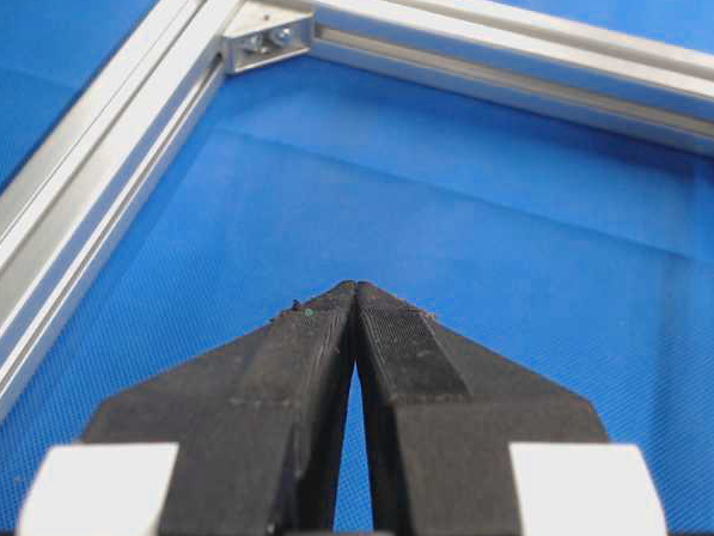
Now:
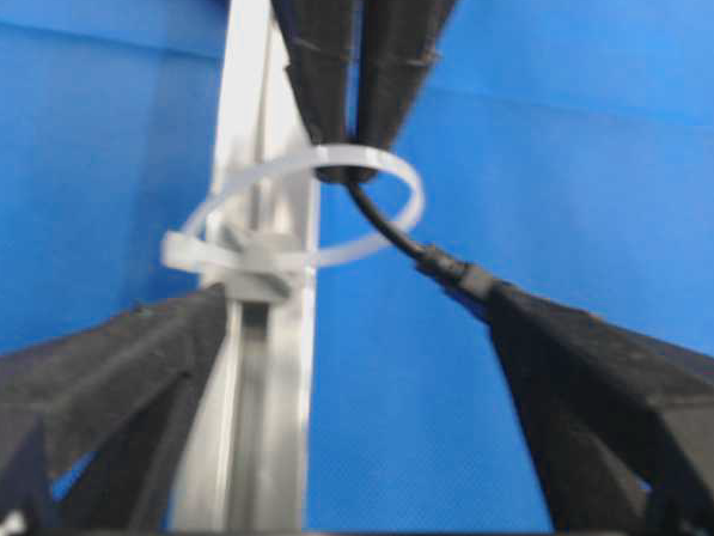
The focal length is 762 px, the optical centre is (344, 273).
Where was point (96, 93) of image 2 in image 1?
[685, 307]
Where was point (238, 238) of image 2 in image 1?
out of view
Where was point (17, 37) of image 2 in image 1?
[611, 246]
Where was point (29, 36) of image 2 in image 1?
[620, 246]
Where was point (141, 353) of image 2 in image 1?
on the gripper
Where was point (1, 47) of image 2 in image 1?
[599, 253]
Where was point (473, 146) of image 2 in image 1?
out of view
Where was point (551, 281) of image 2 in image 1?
out of view
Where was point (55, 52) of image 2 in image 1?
[644, 263]
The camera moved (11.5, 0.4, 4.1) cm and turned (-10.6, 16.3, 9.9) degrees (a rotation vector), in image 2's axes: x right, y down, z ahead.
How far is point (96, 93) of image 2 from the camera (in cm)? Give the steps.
In image 1: (685, 307)
Lens distortion: small
Corrected for the turn = (685, 307) rotated by (10.6, -16.3, -9.9) degrees = (441, 130)
Parallax in x = 441 - 96 = 345 px
Pixels from centre = 441 - 344 = 97 px
Depth = (focal length * move right - pixels from centre * move ahead) / parallax = (762 * 11.5 - 97 * 4.1) / 345 = (8763 - 397.7) / 345 = 8365.3 / 345 = 24.2 cm
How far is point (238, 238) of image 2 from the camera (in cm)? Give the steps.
In image 1: out of view, so can't triangulate
Depth: about 16.1 cm
